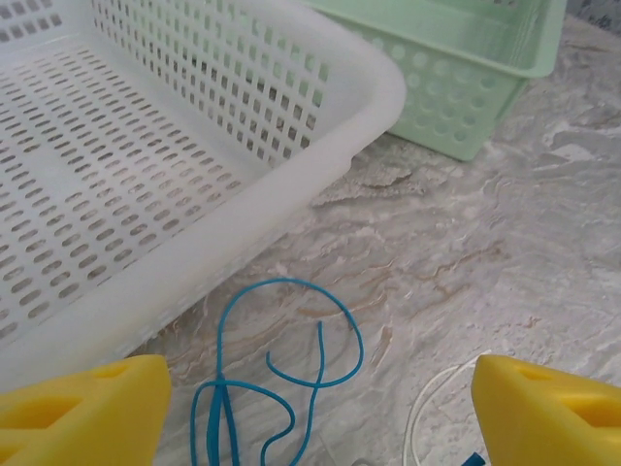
aim check on the teal basket at (469, 55), tolerance 5 cm

No.

lateral offset of the white basket at (156, 116) from the gripper fingers in centimetres?

12.1 cm to the left.

Does the hand have to go higher or lower in its camera image to point at the white basket at (156, 116)?

Up.

